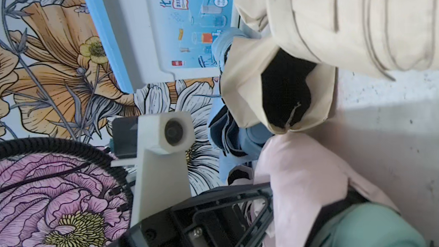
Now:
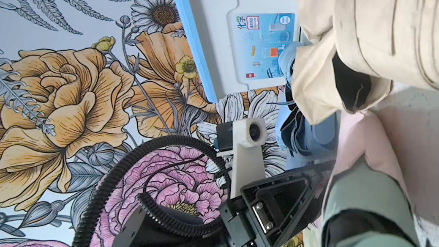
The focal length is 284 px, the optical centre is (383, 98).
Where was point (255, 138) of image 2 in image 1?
[174, 141]
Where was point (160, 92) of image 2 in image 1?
[56, 78]
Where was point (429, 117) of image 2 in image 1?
[379, 114]
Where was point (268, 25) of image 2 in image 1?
[199, 5]
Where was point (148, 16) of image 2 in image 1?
out of view
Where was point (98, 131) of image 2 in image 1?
out of view
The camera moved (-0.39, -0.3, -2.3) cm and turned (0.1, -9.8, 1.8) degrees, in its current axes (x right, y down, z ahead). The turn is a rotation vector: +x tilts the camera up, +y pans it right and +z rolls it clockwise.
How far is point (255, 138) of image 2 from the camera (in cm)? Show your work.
Match in image 1: (174, 141)
Lens distortion: small
With the camera's turn undone = (174, 141) rotated by (-0.1, 9.8, -1.8) degrees = (242, 142)
Shift in x = 242 - 255 = -13 px
Pixels from centre = 242 - 383 = -141 px
Depth = (focal length * move right - pixels from centre * move ahead) / shift = (284 * (-0.39) - (-141) * (-2.3)) / (-13) = (-110.76 - 324.3) / (-13) = -435.06 / (-13) = 33.5 cm
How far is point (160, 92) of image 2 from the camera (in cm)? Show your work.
Match in image 1: (56, 78)
Lens distortion: small
With the camera's turn undone = (56, 78) rotated by (-0.1, 9.8, -1.8) degrees = (151, 90)
Shift in x = 151 - 160 = -9 px, too small to triangulate
Estimated depth ≈ 73.1 cm
